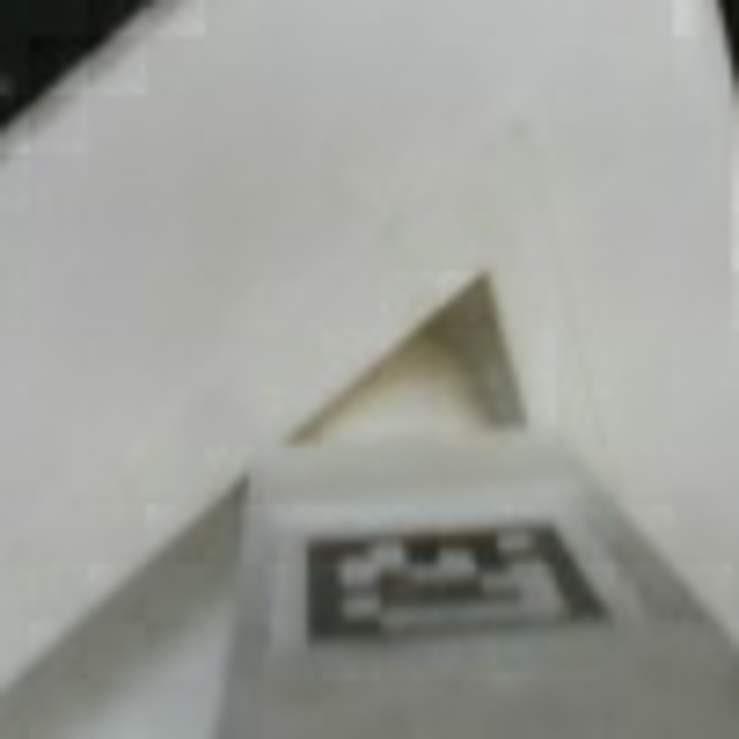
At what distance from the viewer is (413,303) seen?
0.398 feet

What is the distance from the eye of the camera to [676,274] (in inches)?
4.79

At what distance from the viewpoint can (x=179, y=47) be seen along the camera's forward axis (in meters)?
0.115

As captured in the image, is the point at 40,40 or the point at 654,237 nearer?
the point at 654,237

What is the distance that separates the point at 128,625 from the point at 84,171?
0.049m

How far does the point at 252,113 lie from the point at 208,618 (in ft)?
0.169

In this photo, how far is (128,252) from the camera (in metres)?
0.118

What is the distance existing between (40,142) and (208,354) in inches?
0.81

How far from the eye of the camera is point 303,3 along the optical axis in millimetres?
116

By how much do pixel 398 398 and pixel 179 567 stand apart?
0.037 meters

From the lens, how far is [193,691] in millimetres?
156

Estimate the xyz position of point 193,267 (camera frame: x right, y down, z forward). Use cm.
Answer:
(-1.8, -0.6, 11.9)

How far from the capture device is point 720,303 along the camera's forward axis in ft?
0.401

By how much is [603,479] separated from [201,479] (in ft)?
0.142

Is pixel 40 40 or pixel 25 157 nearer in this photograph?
pixel 25 157

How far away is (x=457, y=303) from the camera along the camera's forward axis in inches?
5.17

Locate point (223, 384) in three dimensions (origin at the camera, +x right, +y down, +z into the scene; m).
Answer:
(-0.015, 0.001, 0.121)

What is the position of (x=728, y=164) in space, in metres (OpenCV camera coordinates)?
(0.037, -0.012, 0.120)

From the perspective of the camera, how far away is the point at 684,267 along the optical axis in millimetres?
121

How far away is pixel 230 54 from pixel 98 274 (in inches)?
0.73
